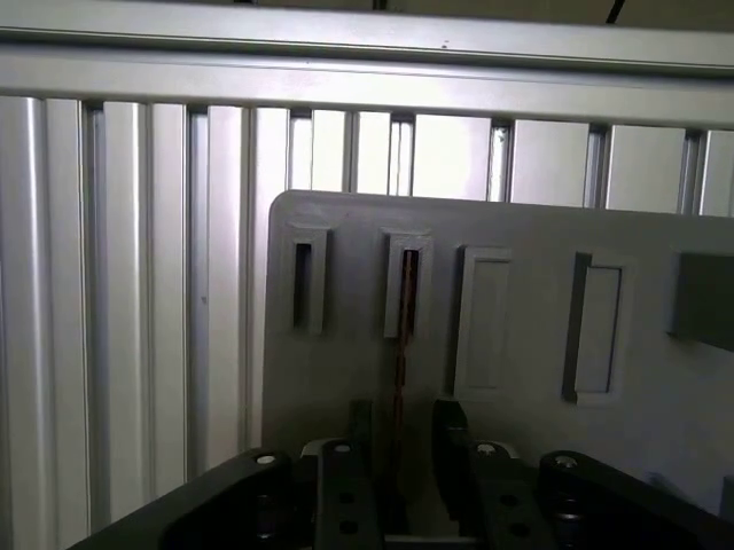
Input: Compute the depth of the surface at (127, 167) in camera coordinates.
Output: Approximately 6.9 in.
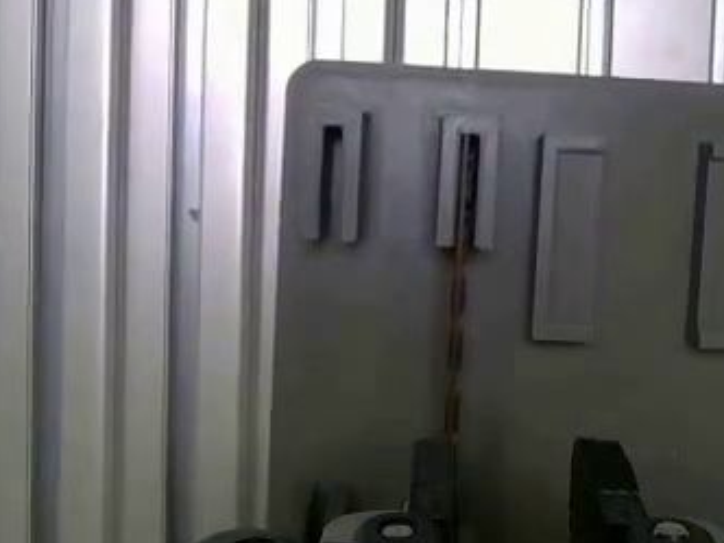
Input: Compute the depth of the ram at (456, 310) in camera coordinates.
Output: Approximately 9.6 in.
